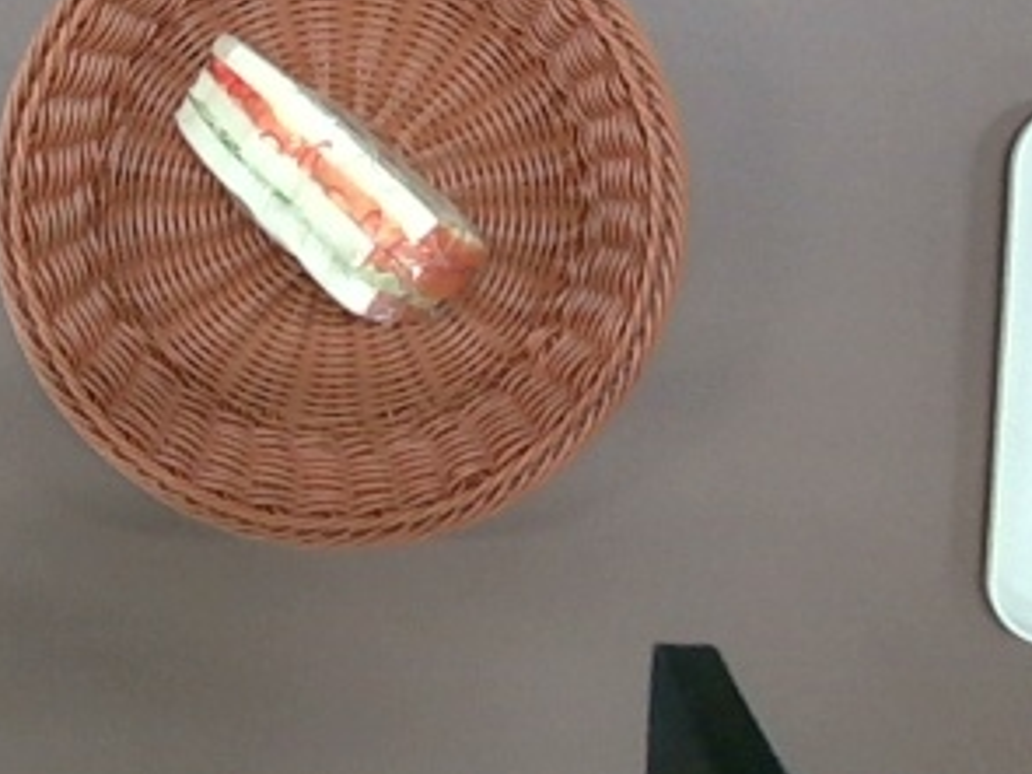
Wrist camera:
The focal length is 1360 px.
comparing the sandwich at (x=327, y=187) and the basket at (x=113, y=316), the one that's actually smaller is the sandwich.
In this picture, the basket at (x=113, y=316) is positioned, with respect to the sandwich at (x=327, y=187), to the left.
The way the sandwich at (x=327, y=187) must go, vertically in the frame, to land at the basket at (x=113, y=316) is down.
